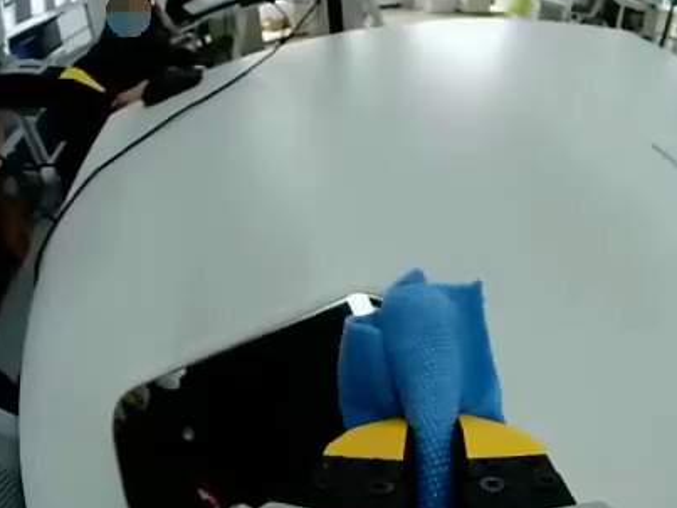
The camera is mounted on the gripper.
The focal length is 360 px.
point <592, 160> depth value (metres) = 0.215
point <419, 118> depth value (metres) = 0.276
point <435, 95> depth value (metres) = 0.306
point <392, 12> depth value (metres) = 3.689
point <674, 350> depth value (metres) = 0.113
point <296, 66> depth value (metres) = 0.414
